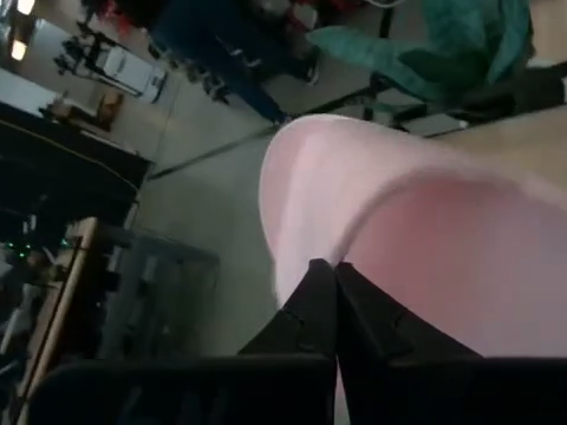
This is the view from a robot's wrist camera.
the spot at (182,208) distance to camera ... 3.37 m.
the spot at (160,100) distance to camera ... 5.04 m.
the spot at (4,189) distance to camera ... 3.62 m.
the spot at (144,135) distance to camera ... 4.72 m.
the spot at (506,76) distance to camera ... 0.25 m.
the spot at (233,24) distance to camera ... 2.36 m.
